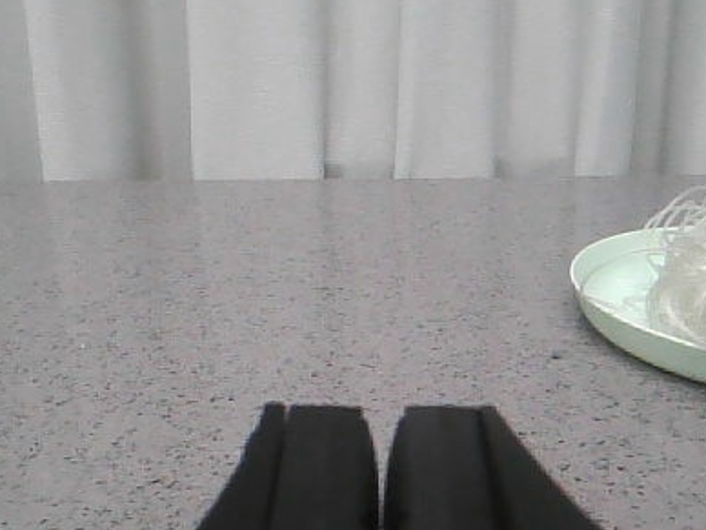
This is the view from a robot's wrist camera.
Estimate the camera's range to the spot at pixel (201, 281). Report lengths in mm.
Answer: 499 millimetres or so.
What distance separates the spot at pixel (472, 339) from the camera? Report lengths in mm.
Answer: It's about 413 millimetres away.
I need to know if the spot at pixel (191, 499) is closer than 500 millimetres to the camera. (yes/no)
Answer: Yes
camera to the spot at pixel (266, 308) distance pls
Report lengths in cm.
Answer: 45.8 centimetres from the camera.
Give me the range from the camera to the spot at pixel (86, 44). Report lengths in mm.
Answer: Close to 697 millimetres.
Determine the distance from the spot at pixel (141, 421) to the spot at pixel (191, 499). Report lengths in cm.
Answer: Looks like 6.2 centimetres.
